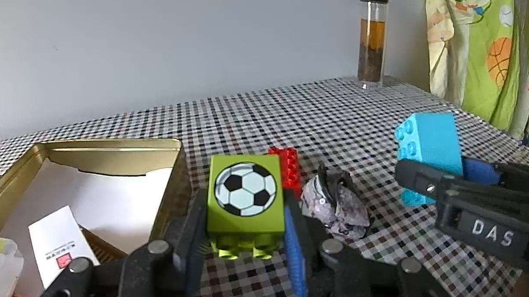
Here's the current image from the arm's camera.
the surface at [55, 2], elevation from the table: 8.7 in
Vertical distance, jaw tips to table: 3.1 in
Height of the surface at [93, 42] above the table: 5.2 in
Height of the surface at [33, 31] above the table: 7.1 in
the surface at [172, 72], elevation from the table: 2.2 in
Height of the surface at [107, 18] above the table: 6.7 in
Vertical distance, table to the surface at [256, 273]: 0.0 in
